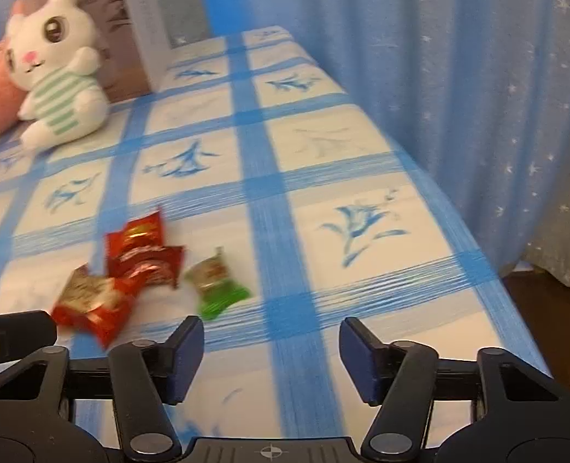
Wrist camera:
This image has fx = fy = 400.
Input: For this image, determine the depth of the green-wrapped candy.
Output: 8.8 in
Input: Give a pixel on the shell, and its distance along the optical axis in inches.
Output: not visible
